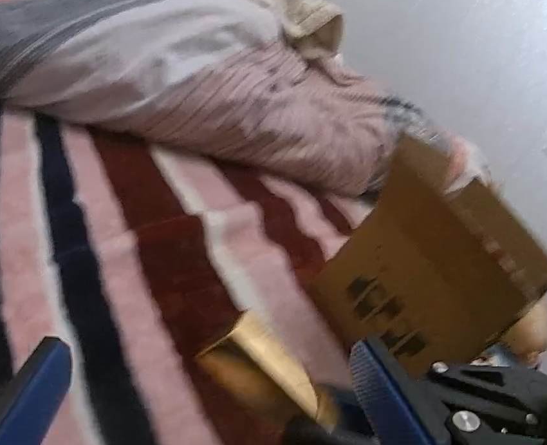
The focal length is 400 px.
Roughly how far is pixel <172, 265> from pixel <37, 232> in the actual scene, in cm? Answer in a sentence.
The distance of pixel <172, 265> from pixel <37, 232> is about 10.6 centimetres.
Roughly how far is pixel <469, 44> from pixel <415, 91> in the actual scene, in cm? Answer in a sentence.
The distance of pixel <469, 44> from pixel <415, 91> is about 47.8 centimetres.
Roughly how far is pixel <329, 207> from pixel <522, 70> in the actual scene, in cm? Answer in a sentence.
The distance of pixel <329, 207> from pixel <522, 70> is about 199.1 centimetres.
